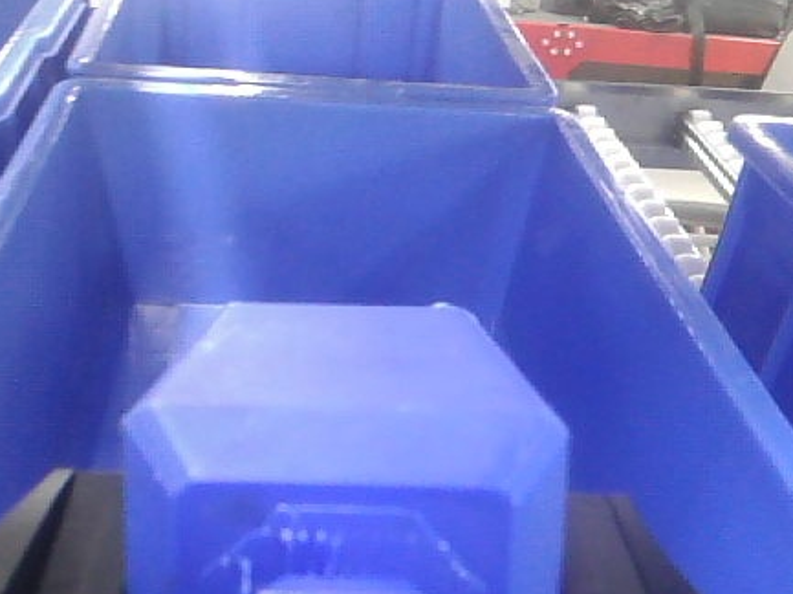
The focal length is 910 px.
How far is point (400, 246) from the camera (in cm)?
66.4
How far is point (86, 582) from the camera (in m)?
0.09
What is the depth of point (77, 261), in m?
0.57
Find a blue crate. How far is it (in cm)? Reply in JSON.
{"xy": [412, 22], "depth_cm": 98.3}
